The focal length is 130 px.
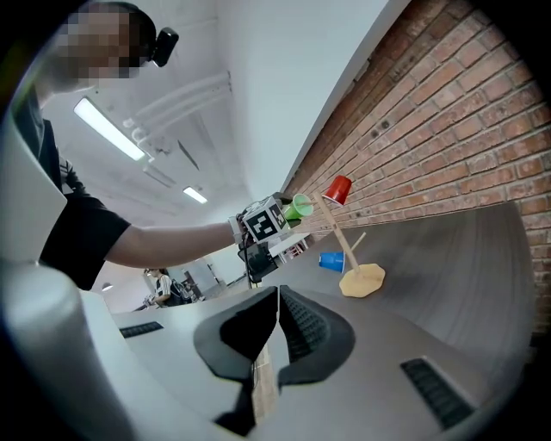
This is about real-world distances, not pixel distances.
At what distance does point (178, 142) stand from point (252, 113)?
145.8cm

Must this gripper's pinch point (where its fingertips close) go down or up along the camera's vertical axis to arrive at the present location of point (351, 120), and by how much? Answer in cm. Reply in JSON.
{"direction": "up", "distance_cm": 57.4}

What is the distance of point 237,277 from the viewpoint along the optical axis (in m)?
4.554

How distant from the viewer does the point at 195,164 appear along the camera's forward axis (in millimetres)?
2273

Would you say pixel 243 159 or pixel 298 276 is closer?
pixel 298 276

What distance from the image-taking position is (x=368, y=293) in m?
0.308

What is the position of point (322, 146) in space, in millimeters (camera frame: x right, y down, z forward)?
(309, -524, 806)

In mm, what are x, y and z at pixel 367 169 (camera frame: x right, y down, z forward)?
(486, -289, 600)

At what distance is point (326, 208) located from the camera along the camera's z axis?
1.243 ft

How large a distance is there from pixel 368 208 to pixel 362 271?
0.490 m

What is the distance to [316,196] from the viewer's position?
38.3cm

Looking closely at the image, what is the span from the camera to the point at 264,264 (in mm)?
2696

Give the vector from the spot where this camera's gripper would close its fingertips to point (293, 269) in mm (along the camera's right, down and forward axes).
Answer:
(112, 276, 769)

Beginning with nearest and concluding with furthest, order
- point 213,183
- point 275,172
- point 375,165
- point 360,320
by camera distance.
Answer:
point 360,320
point 375,165
point 275,172
point 213,183

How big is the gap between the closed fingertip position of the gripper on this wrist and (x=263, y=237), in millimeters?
168

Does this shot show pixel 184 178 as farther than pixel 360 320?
Yes

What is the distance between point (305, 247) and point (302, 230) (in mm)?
373

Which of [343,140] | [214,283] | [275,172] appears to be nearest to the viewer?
[343,140]

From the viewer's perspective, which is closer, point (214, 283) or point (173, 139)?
point (173, 139)

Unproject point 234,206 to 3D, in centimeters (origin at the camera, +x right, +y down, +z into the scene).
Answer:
(-159.7, -58.1, 462.5)

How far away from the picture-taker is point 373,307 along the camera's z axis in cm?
26.3

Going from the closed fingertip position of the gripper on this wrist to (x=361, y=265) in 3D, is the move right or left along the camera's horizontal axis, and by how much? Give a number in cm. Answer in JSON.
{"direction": "right", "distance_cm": 33.4}

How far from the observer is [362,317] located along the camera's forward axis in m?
0.255

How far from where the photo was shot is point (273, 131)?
3.238 feet

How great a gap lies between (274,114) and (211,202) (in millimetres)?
4434

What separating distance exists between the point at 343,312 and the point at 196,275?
5.746 m

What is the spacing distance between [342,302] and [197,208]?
17.335 feet
